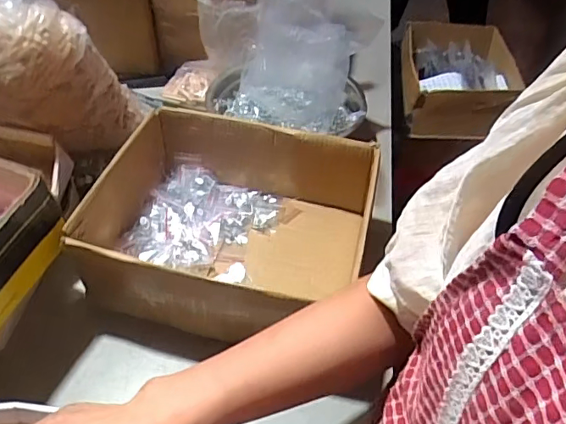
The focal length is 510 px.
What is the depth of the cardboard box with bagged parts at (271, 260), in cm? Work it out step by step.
Edge pixels: (73, 212), (362, 266)
Real size ≈ 36.9 cm
Apparent size = sqrt((362 - 73)^2 + (266 - 212)^2) = 294 px
Depth = focal length * real size / apparent size = 510 * 36.9 / 294 = 64.0 cm
